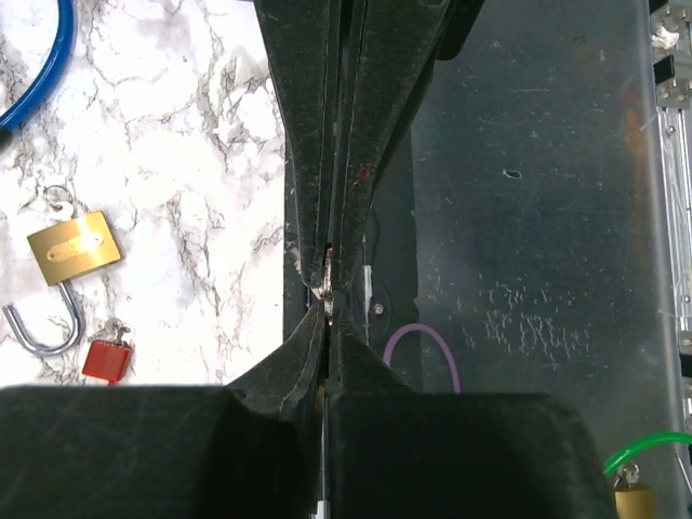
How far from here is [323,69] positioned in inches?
3.63

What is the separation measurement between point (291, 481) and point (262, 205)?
41.0cm

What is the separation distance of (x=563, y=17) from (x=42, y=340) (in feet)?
2.406

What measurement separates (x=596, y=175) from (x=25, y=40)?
0.673 m

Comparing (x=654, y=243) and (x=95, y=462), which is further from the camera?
(x=654, y=243)

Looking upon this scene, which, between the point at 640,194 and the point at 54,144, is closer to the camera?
the point at 54,144

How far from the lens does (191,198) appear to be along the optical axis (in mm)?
433

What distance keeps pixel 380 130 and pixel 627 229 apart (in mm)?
602

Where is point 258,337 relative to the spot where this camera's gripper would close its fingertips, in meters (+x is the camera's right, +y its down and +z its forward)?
(-0.086, 0.057, 0.288)

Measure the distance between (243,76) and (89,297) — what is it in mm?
278

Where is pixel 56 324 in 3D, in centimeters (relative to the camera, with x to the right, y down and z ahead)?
(-27.3, 5.6, 39.2)

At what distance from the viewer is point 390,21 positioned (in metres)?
0.090

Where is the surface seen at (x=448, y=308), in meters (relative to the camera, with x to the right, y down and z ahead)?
(0.115, 0.051, 0.492)

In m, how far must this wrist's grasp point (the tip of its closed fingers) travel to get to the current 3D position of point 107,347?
0.322

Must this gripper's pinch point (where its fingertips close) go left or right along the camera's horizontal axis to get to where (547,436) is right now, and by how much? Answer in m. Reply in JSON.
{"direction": "right", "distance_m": 0.021}

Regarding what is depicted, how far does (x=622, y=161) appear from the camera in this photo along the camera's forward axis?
579 millimetres

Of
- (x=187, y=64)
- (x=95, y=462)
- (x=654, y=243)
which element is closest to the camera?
(x=95, y=462)

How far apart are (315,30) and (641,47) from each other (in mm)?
724

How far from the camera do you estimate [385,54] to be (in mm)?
92

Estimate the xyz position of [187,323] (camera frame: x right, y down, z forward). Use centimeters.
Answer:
(-16.1, 5.9, 42.1)

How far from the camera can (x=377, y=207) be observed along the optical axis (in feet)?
1.581

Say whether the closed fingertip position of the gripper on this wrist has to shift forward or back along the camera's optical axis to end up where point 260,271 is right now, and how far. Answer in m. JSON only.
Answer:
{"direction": "forward", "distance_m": 0.294}

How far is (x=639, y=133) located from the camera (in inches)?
23.27

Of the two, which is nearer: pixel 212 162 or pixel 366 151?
pixel 366 151

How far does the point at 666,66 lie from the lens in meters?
0.594

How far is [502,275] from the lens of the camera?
514mm

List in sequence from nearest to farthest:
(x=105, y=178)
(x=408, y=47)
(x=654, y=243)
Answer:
(x=408, y=47)
(x=105, y=178)
(x=654, y=243)
